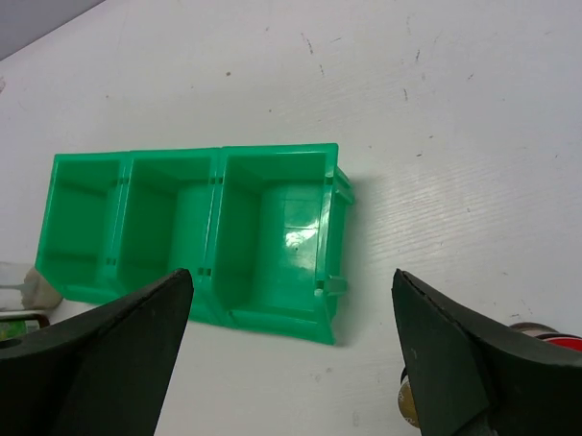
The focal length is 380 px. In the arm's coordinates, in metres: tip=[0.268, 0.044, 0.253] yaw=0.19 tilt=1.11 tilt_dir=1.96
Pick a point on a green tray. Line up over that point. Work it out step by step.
Green tray: pixel (248, 218)
Going straight down, the gripper lands at: (391, 296)
Offset right in the picture ~ -0.145 m
Offset up in the picture ~ 0.082 m
Picture right, in the arm's axes = (cos(yaw), sin(yaw)) = (cos(0.19), sin(0.19)) = (0.982, 0.189)
Picture up, in the arm's axes = (-sin(yaw), cos(yaw)) = (-0.189, 0.982)
Move = offset right * picture right + offset up * picture up = -0.145 * (0.982, 0.189) + 0.082 * (-0.189, 0.982) = (-0.158, 0.053) m
Goal = tip + move = (0.268, 0.044) + (-0.158, 0.053) = (0.110, 0.097) m
Distance to move = sqrt((-0.158)**2 + 0.053**2) = 0.167 m
Lined up to begin with (within 0.02 m)? 0.167 >= 0.02, so no
